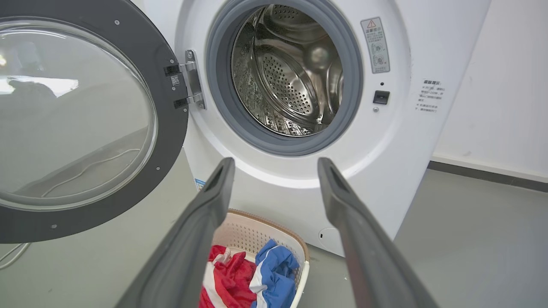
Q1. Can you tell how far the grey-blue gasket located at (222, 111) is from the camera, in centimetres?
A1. 52.8 cm

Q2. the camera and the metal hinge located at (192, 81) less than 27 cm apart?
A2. no

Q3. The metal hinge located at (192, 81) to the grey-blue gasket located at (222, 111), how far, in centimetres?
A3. 9.6 cm

